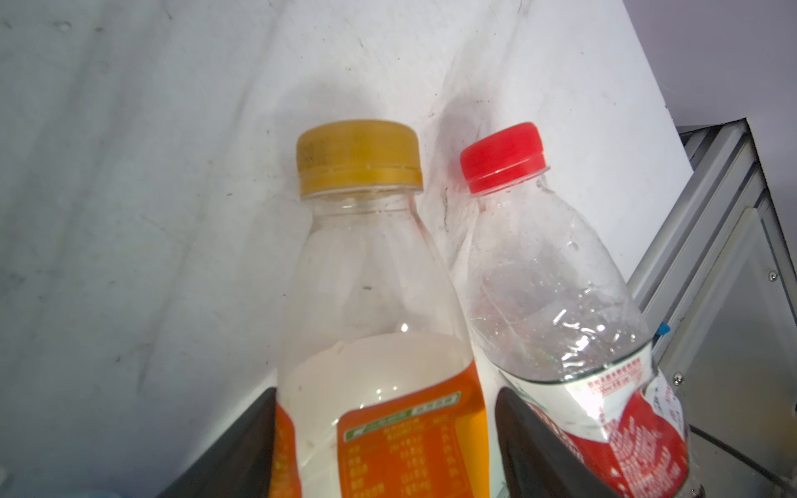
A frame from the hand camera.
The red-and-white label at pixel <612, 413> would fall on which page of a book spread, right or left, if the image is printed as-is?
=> right
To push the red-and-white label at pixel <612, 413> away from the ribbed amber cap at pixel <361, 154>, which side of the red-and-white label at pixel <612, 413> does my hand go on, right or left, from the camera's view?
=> left
